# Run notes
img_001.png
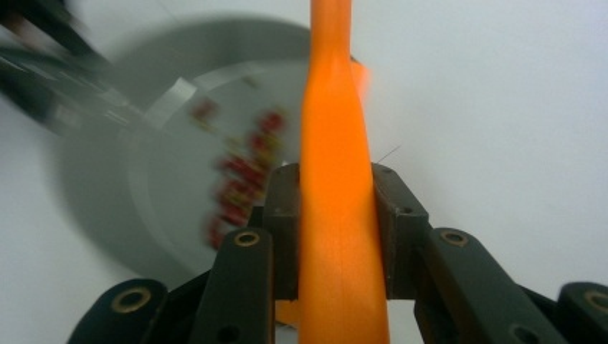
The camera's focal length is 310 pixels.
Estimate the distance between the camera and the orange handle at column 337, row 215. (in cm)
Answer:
8.5 cm
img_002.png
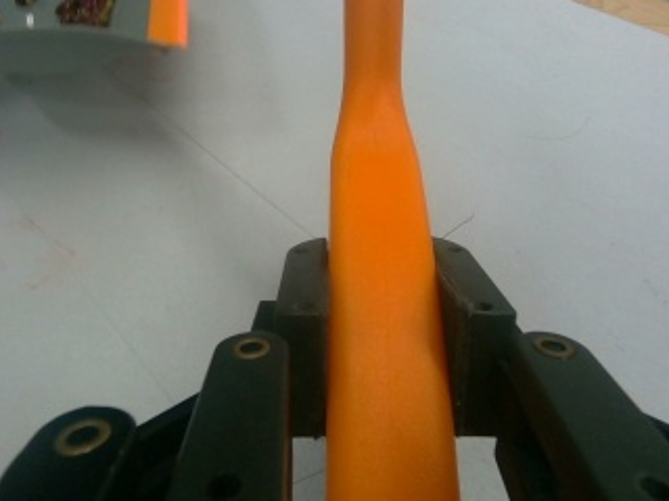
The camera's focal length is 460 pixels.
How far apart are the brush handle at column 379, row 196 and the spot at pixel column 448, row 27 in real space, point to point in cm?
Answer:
27.8 cm
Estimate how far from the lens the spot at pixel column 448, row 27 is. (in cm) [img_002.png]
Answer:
32.8 cm
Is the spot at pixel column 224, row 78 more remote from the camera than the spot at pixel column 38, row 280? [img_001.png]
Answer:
yes
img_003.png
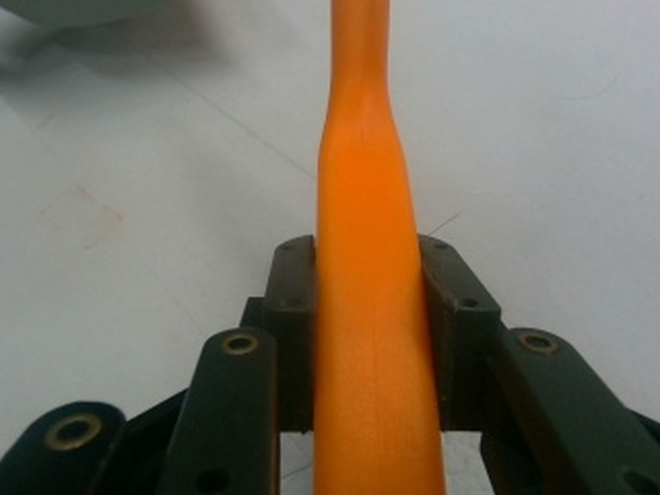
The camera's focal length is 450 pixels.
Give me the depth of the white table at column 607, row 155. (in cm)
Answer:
22.8 cm
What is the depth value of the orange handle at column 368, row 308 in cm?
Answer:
8.6 cm
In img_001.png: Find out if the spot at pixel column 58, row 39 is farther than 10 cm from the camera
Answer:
yes
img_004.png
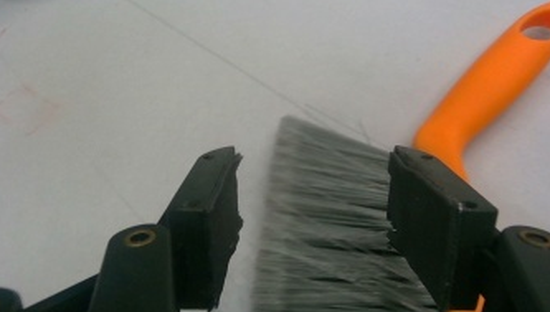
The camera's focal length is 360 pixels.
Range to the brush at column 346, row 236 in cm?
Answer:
14.6 cm
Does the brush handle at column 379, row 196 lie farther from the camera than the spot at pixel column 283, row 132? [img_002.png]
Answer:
no
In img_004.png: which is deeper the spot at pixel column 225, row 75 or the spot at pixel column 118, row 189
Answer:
the spot at pixel column 225, row 75
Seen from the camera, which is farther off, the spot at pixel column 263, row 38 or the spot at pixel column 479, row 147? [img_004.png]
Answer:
the spot at pixel column 263, row 38
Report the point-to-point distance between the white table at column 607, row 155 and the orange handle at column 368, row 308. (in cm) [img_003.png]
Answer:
20.3 cm
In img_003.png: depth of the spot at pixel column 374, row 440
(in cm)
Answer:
7.3 cm
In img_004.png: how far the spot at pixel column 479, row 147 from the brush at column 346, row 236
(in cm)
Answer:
7.1 cm
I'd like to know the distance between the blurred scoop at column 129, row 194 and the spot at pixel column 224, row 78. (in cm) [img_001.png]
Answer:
10.2 cm
